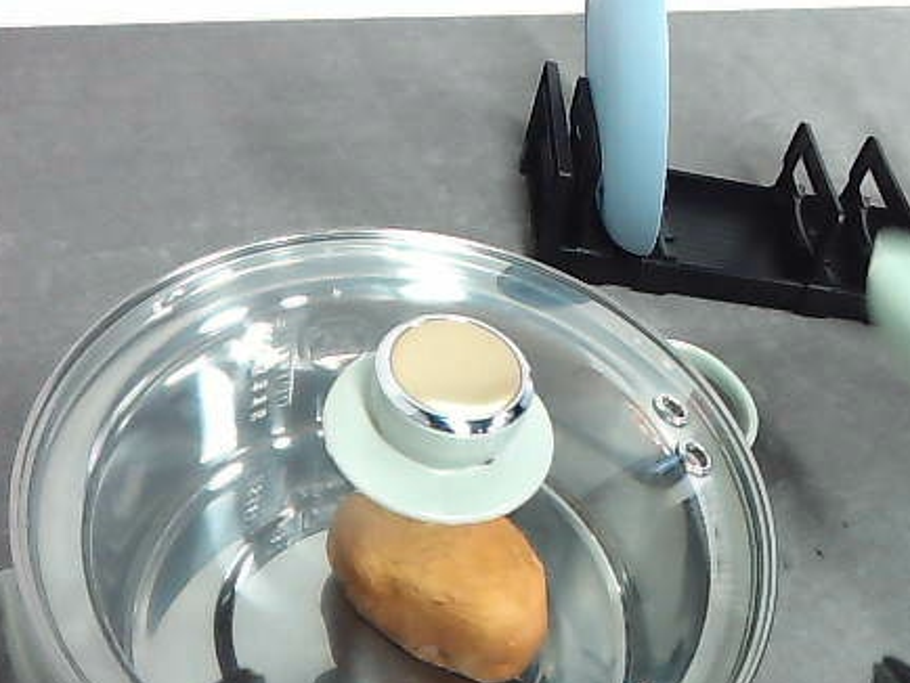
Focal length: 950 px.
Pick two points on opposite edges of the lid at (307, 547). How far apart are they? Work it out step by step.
Real span: about 23.7 cm
Edge pixels: (13, 547), (772, 547)
Apparent span = 772 - 13 = 759 px
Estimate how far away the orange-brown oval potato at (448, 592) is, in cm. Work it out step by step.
Real span: about 7.9 cm
Edge pixels: (339, 575), (546, 608)
Apparent span = sqrt((546 - 339)^2 + (608 - 575)^2) = 210 px
Distance from the camera = focal length * real span / apparent span = 950 * 7.9 / 210 = 35.7 cm
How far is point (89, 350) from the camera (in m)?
0.310
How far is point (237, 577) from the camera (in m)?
0.384
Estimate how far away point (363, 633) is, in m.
0.392
